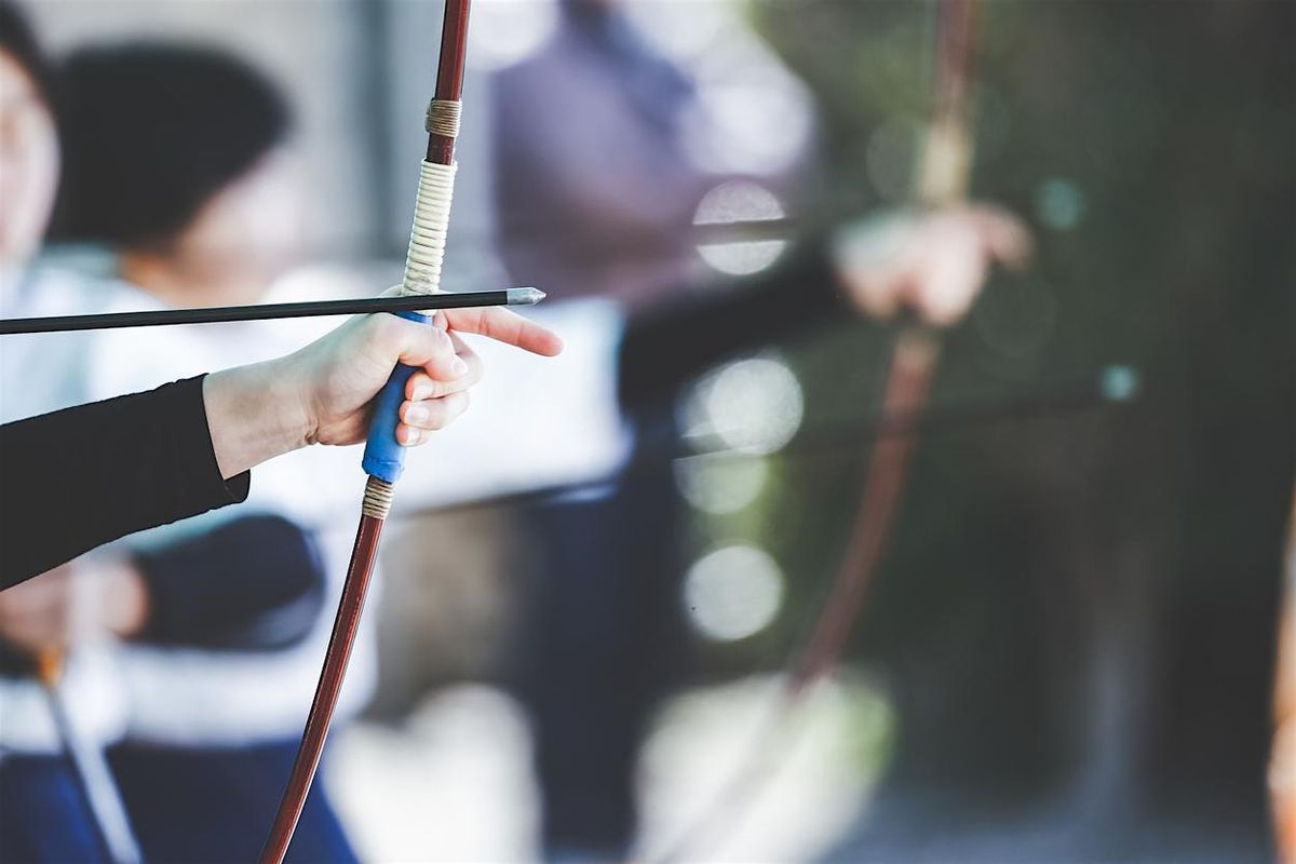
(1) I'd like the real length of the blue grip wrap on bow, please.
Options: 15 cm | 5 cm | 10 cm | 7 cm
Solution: 10 cm
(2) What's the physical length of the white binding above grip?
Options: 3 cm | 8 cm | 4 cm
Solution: 8 cm
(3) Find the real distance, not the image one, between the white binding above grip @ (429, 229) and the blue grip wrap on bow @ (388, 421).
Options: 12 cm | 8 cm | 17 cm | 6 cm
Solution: 12 cm
